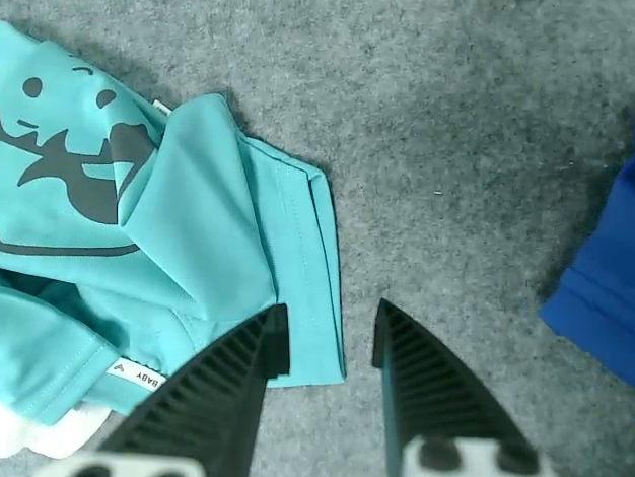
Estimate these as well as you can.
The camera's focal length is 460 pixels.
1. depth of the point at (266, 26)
23.1 cm
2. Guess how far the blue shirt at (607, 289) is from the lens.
20.1 cm
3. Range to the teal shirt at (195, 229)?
20.9 cm
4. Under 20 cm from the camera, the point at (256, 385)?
Yes
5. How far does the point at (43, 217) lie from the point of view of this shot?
21.1 cm
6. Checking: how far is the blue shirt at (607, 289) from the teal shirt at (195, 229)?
18.4 cm
